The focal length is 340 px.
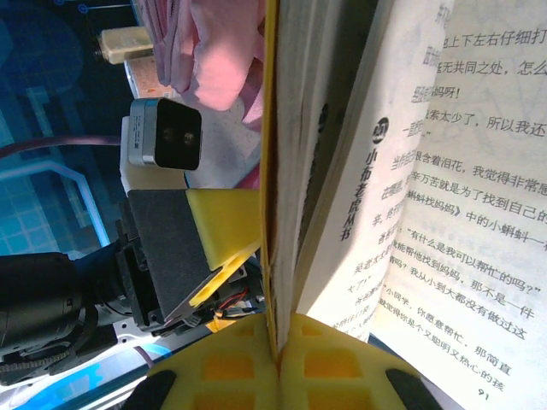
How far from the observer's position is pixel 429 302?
0.183m

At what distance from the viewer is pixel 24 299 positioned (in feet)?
0.589

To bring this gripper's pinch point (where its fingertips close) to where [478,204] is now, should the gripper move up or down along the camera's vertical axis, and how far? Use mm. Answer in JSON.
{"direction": "up", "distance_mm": 36}

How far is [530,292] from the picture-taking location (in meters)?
0.135

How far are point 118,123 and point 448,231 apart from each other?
75.0 cm

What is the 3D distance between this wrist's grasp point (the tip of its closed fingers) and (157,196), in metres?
0.080

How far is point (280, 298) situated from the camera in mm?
78

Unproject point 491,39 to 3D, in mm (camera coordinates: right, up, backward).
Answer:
(78, 61, -119)

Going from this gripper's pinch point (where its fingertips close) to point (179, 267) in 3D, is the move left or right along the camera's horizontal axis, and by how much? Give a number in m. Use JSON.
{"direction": "left", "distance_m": 0.040}

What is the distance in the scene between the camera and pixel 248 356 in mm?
70

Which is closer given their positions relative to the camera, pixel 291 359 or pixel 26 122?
pixel 291 359

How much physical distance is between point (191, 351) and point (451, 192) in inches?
5.29

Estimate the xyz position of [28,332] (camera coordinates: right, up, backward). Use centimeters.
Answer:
(-13.5, -6.8, -18.1)

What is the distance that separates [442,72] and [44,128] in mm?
778

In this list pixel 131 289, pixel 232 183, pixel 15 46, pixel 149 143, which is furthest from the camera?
pixel 15 46

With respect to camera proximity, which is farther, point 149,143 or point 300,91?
point 149,143

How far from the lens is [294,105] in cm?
7.2

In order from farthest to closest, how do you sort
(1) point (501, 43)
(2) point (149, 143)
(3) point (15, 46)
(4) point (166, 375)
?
(3) point (15, 46) → (2) point (149, 143) → (1) point (501, 43) → (4) point (166, 375)

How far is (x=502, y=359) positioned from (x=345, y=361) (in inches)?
5.15

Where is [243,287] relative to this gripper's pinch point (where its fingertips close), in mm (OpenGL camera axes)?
(-49, -84, -411)

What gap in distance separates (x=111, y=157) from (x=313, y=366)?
2.555 ft

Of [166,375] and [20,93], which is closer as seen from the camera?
[166,375]

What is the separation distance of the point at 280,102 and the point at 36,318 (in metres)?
0.193

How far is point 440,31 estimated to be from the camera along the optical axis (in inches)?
4.96

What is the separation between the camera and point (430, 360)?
19.5 centimetres

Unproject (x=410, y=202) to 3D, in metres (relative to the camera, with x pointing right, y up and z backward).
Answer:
(0.071, 0.003, -0.175)

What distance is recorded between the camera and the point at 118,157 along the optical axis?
2.445 ft
